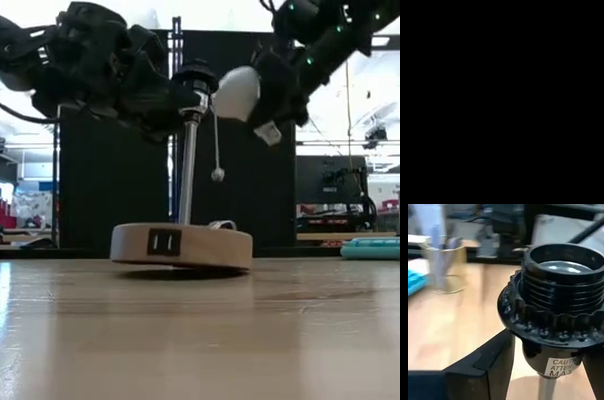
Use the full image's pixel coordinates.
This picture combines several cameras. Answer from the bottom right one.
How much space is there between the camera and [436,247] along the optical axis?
0.395 metres

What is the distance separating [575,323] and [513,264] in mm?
501

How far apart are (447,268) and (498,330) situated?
0.181 meters

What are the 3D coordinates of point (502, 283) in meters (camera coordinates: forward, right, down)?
(0.471, -0.007, -0.049)

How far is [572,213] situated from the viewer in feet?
2.642

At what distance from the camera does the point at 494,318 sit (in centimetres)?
36.5

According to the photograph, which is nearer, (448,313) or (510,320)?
(510,320)

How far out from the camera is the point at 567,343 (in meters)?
0.064

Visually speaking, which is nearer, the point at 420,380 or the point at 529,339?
the point at 420,380

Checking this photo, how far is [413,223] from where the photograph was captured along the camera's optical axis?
7.742ft

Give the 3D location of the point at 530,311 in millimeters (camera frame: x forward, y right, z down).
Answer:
(71, 10, 4)

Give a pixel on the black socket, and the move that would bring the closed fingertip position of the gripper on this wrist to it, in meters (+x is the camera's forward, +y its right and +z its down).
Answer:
[565, 285], offset (-0.044, -0.004, -0.026)

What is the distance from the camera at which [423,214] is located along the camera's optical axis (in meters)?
2.101

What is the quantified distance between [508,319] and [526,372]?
0.225 metres

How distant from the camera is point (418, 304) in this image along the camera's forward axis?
0.379 m

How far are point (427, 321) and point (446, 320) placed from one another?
3.1 centimetres

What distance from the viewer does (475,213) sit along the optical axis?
3.456 m

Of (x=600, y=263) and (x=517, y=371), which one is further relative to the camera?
(x=517, y=371)
